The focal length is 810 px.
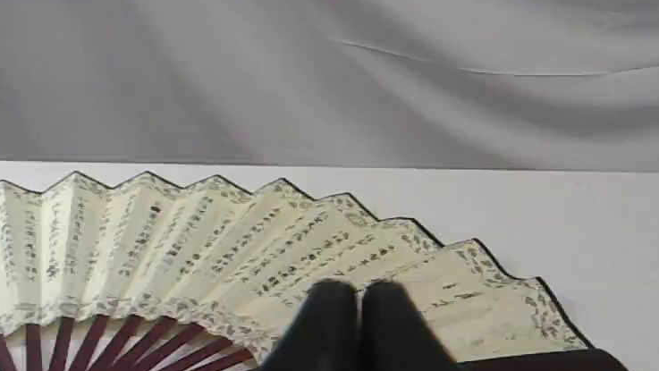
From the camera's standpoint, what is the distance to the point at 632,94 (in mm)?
1544

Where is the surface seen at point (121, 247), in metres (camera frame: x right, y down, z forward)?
(-0.141, 0.042, 0.561)

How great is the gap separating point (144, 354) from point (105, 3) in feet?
3.608

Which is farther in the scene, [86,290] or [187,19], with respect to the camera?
[187,19]

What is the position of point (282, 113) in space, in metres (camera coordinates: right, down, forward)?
(-0.090, -0.136, 1.534)

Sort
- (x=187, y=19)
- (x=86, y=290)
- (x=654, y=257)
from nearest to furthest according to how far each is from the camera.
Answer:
(x=86, y=290) → (x=654, y=257) → (x=187, y=19)

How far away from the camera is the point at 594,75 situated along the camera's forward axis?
152.7cm

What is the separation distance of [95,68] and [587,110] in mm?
928

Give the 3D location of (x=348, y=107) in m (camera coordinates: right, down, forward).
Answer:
(0.036, -0.148, 1.537)

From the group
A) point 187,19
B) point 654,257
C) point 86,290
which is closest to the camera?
point 86,290

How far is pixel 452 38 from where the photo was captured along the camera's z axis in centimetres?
148.9

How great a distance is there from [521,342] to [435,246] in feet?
0.382

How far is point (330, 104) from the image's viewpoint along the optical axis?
1.531m

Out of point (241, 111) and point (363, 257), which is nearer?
point (363, 257)

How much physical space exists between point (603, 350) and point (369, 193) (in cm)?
24.3

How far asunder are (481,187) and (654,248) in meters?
0.147

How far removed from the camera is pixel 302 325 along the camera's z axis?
0.325ft

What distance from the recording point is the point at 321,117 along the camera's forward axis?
5.054ft

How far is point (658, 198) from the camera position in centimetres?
66.0

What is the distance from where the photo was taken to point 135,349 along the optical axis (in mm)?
453

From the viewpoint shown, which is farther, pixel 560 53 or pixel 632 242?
pixel 560 53

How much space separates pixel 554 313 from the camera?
0.507 meters

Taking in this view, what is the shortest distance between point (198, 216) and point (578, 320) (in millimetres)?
278
